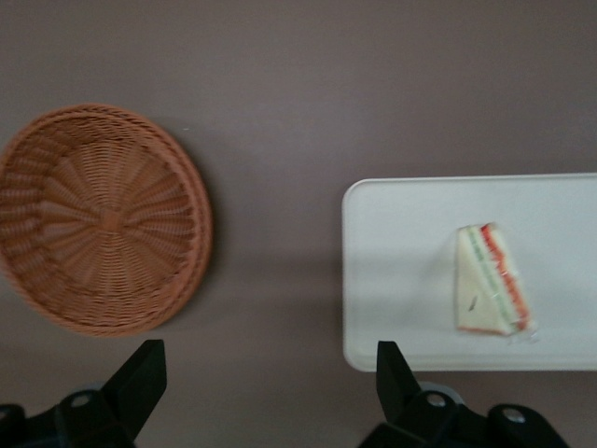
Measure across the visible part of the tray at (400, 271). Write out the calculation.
Actual span ≈ 26.7 cm
Edges: (469, 178), (470, 371)
Apparent span = sqrt((470 - 469)^2 + (371 - 178)^2) = 193 px
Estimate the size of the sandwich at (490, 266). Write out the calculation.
Actual span ≈ 14.4 cm
Edges: (488, 224), (494, 333)
Apparent span = sqrt((494 - 488)^2 + (333 - 224)^2) = 109 px
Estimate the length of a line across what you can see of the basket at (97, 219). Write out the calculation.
Actual span ≈ 28.8 cm
Edges: (106, 105), (106, 335)
Apparent span = 335 - 105 = 230 px
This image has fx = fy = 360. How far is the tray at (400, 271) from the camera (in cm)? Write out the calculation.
Depth = focal length * actual span / apparent span = 360 * 26.7 / 193 = 49.8 cm
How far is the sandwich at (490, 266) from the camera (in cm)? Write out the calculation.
Depth = focal length * actual span / apparent span = 360 * 14.4 / 109 = 47.6 cm
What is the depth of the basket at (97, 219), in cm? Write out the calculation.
Depth = focal length * actual span / apparent span = 360 * 28.8 / 230 = 45.1 cm
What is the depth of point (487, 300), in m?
0.47
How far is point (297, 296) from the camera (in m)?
0.50
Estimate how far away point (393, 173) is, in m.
0.48
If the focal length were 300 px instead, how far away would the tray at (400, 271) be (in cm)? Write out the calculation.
Depth = focal length * actual span / apparent span = 300 * 26.7 / 193 = 41.5 cm
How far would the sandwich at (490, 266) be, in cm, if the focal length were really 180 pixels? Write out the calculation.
Depth = focal length * actual span / apparent span = 180 * 14.4 / 109 = 23.8 cm
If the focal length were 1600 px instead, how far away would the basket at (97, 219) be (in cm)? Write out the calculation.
Depth = focal length * actual span / apparent span = 1600 * 28.8 / 230 = 200.3 cm
